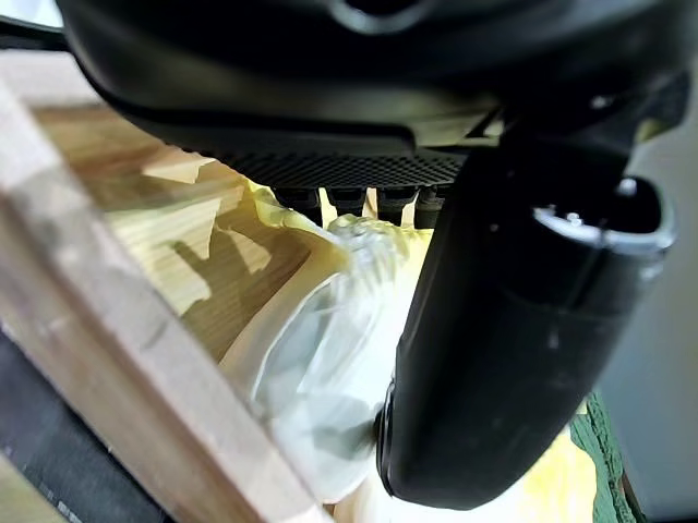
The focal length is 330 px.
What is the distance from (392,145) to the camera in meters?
0.062

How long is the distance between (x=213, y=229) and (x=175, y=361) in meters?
0.076

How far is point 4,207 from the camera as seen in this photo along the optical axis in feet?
0.230

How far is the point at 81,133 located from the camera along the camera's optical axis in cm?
10.4

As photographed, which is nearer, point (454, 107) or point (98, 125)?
point (454, 107)

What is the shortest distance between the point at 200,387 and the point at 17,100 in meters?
0.084

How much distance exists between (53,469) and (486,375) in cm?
13.4

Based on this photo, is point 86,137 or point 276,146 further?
point 86,137

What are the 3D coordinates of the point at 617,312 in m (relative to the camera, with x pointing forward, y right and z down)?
(0.046, 0.035, 0.005)

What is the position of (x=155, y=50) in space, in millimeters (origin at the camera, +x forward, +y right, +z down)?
(44, -28, -30)

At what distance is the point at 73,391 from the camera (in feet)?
0.307

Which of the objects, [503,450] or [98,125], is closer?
[503,450]

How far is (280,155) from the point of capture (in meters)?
0.069

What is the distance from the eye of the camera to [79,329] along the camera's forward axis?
0.080m

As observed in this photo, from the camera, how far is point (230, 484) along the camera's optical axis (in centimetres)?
8.9

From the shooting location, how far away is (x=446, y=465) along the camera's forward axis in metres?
0.070

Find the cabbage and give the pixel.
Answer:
(317,361)
